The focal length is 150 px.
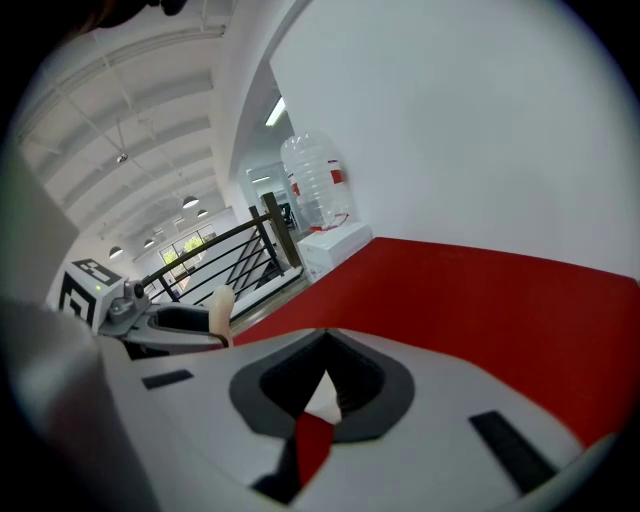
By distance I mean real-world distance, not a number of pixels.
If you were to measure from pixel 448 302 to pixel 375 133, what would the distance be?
2.025ft

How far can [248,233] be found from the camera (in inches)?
116.32

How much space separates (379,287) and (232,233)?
1.881 metres

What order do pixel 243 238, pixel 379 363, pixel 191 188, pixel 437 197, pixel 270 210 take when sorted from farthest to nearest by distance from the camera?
1. pixel 191 188
2. pixel 243 238
3. pixel 270 210
4. pixel 437 197
5. pixel 379 363

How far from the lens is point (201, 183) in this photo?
14.108 ft

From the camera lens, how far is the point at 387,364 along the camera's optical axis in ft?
0.203

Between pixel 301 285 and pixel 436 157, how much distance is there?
2005mm

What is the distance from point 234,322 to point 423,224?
93.91 inches

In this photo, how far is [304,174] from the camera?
600 mm

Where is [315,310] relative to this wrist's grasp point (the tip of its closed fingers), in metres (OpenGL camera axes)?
(-0.013, -0.117, -0.332)

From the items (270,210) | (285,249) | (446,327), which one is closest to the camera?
(446,327)

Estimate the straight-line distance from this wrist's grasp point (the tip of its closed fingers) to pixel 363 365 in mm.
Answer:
47

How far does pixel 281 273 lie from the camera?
223.8cm

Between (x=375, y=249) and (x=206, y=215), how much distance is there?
6.287m

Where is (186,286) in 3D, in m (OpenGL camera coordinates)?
(-2.531, -0.609, -2.229)

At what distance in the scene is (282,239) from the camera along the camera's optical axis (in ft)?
6.950

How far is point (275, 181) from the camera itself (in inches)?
175.04

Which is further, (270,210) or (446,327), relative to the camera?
(270,210)

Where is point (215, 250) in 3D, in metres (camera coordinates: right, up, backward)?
(-2.024, 0.065, -2.523)

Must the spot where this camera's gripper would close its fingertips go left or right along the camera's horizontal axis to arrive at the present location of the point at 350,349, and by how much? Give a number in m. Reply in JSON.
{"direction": "right", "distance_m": 0.024}

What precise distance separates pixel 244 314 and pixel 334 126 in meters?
2.342

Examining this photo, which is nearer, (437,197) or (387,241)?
(437,197)

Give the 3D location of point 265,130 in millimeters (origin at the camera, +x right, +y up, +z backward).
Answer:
(-1568, 3414, -3349)

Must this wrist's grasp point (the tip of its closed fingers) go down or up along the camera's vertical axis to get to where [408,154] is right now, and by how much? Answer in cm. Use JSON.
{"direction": "up", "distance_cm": 40.4}

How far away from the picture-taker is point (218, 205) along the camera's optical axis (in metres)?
4.894

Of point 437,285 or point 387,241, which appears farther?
point 387,241

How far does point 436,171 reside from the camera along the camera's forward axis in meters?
0.394
